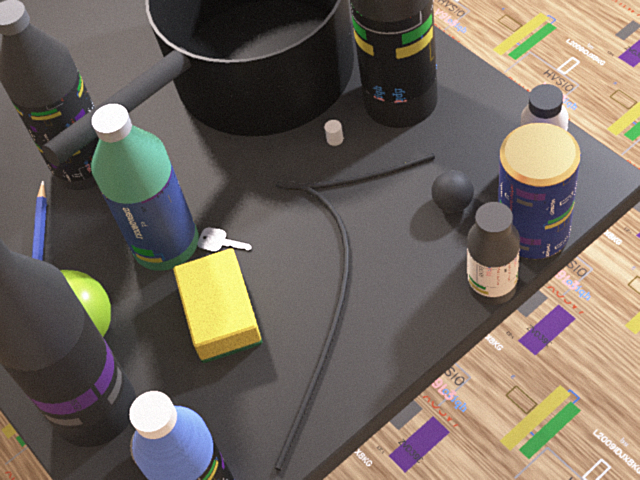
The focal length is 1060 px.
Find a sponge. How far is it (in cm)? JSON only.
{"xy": [217, 306], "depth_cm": 94.3}
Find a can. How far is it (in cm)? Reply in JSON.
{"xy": [539, 186], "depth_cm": 87.2}
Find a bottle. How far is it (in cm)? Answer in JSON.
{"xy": [173, 442], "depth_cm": 74.7}
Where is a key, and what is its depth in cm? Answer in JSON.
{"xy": [217, 241], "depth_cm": 102.1}
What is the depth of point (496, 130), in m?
1.056
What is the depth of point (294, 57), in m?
1.006
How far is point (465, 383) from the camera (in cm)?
159.8
